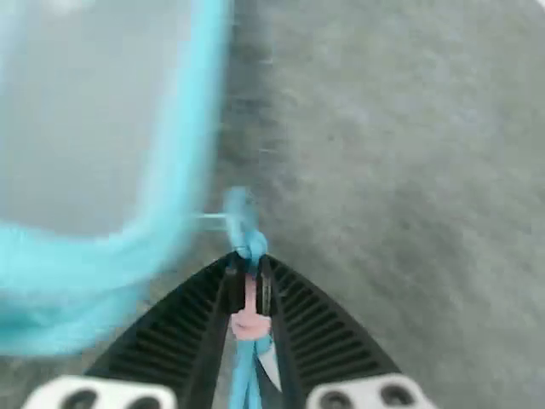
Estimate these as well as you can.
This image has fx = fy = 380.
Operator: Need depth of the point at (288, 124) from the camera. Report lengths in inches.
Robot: I'd estimate 7.6 in.
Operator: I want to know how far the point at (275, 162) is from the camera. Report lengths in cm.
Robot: It's about 18.7 cm away.
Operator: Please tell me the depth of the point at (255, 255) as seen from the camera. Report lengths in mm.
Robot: 139 mm, roughly.
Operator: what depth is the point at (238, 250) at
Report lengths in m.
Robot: I'd say 0.135 m.
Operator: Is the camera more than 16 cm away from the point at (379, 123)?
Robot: Yes
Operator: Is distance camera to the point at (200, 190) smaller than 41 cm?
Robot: Yes
